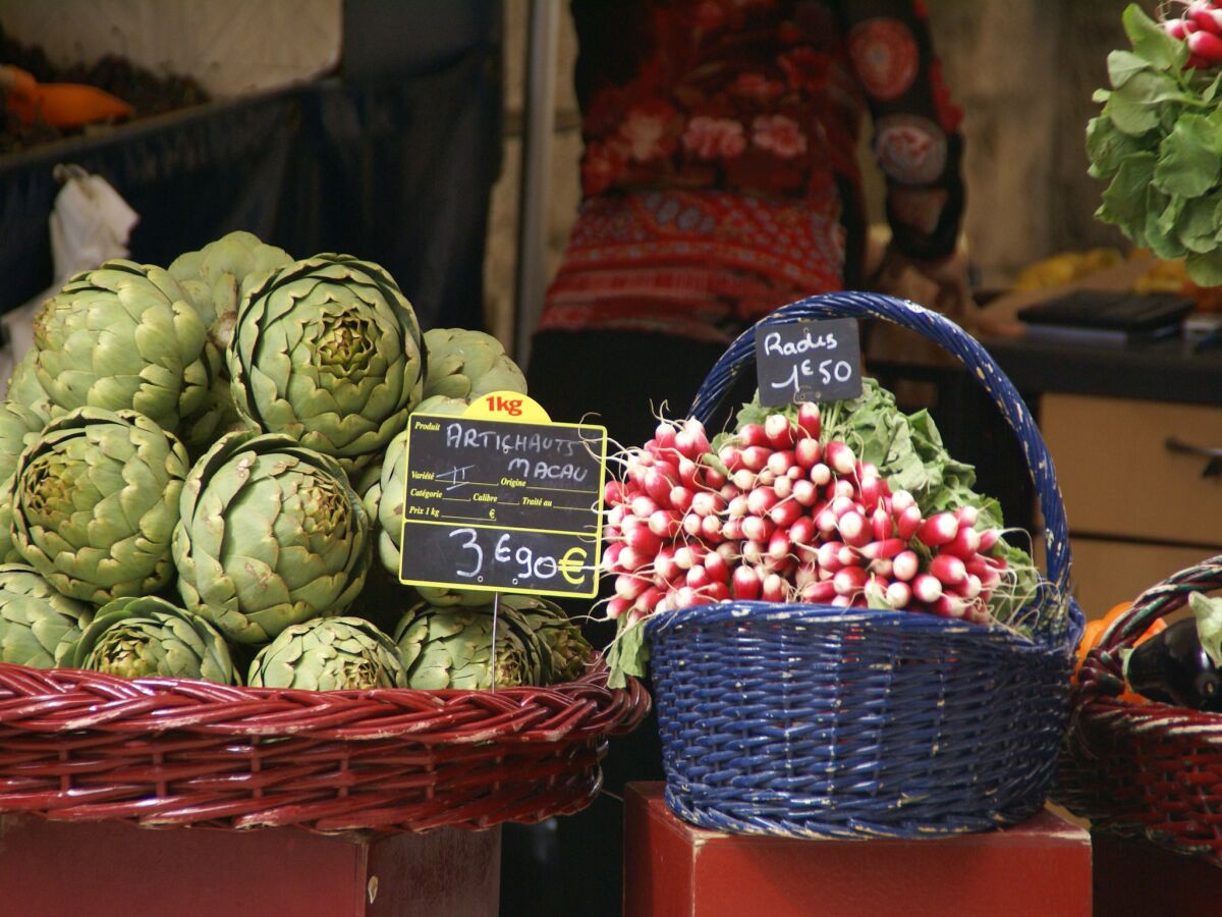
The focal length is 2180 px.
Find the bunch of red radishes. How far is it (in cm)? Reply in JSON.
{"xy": [782, 528], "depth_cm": 140.3}
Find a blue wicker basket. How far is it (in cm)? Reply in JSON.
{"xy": [866, 675], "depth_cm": 134.2}
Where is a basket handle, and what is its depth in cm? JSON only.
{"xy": [954, 347], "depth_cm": 143.9}
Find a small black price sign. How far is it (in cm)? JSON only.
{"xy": [502, 500], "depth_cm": 144.5}
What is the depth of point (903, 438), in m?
1.44
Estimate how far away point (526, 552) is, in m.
1.44
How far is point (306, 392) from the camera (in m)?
1.49
